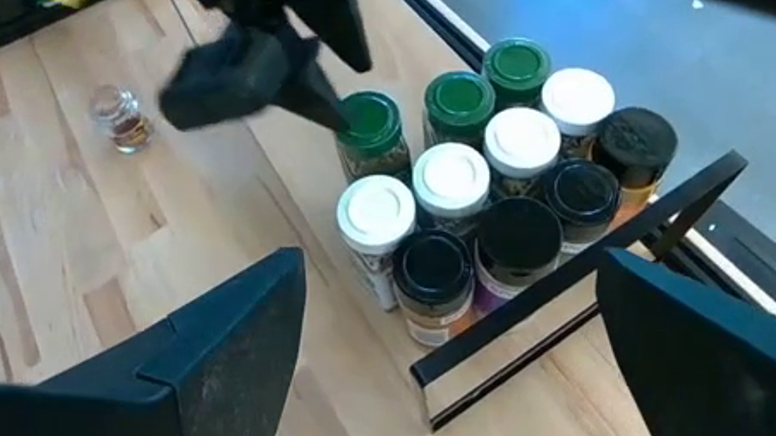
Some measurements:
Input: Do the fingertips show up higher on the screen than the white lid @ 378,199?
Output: no
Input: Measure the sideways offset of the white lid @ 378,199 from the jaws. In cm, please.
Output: 2.4 cm left
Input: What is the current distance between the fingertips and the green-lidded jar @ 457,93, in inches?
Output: 10.1 in
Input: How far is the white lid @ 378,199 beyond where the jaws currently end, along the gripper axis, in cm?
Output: 19.6 cm
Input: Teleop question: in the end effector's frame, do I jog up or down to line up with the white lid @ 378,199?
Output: down
